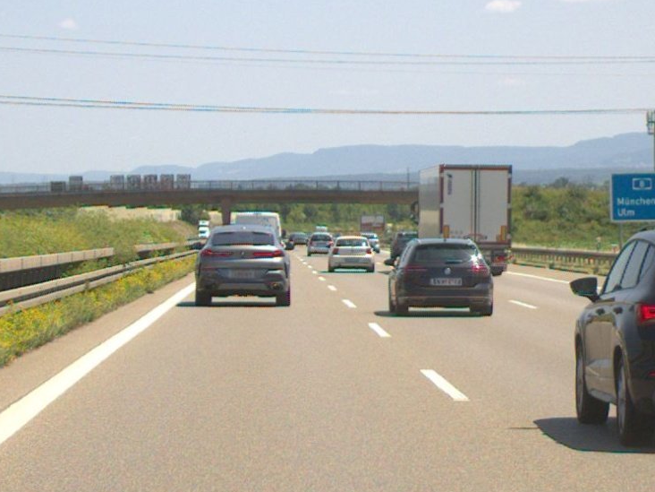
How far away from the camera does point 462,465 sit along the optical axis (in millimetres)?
20907

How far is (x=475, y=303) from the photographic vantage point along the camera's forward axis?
5502 cm

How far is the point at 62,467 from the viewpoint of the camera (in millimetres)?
20174

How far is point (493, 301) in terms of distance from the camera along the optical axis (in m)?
54.7

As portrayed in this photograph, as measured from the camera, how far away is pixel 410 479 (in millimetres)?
19661

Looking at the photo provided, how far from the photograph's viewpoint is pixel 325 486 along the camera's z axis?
19.2 meters

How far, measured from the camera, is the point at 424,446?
22.8m

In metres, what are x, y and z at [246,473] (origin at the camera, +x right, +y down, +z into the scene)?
(-0.53, 1.48, 20.09)

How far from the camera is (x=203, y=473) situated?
2008cm

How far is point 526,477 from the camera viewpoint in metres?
20.0
